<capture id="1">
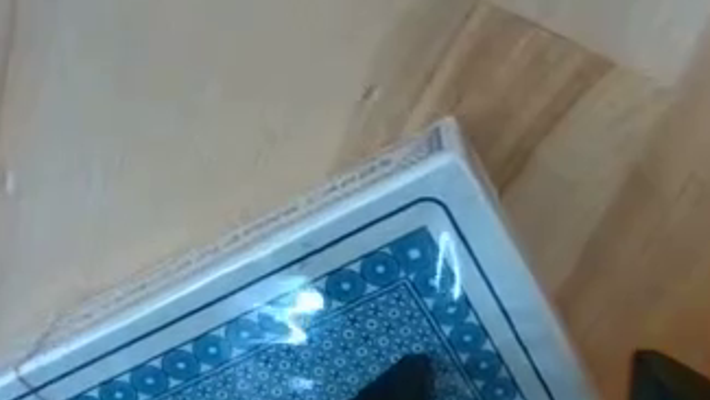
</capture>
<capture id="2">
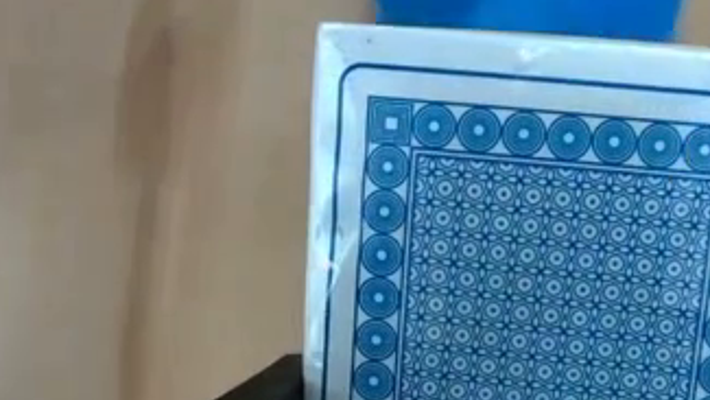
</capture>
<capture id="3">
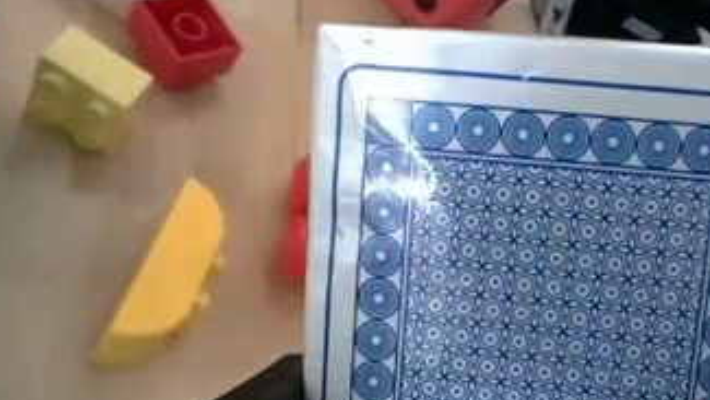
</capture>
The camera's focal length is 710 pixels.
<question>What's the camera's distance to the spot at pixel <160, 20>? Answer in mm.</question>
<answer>~317 millimeters</answer>
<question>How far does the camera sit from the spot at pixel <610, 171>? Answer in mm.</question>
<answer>~86 millimeters</answer>
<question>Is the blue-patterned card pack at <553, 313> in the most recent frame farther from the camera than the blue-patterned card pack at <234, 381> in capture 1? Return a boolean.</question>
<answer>False</answer>
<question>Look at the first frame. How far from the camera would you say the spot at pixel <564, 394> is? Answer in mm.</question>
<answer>~108 millimeters</answer>
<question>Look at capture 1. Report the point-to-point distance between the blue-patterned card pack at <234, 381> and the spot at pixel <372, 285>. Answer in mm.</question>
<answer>~28 millimeters</answer>
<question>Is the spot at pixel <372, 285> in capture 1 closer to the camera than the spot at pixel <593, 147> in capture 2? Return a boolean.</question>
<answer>False</answer>
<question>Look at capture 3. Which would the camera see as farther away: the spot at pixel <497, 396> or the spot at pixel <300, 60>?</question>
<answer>The spot at pixel <300, 60></answer>
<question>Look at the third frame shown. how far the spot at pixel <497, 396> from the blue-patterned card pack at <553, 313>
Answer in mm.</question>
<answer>~13 millimeters</answer>
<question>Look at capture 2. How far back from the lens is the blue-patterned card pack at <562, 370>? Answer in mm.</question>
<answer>~84 millimeters</answer>
